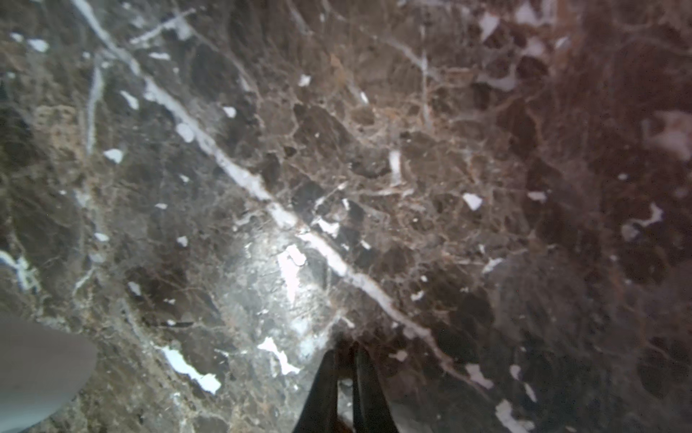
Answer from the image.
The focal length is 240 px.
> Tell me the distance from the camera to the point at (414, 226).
approx. 8.7 centimeters
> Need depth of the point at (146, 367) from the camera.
approx. 11.3 centimeters
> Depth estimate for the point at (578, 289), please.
approx. 8.1 centimeters
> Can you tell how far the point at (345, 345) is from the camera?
approx. 9.6 centimeters
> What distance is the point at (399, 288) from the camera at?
approx. 9.1 centimeters
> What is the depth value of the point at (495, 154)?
approx. 8.1 centimeters
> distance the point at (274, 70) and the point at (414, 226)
approx. 7.4 centimeters
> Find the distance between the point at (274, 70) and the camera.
approx. 8.9 centimeters
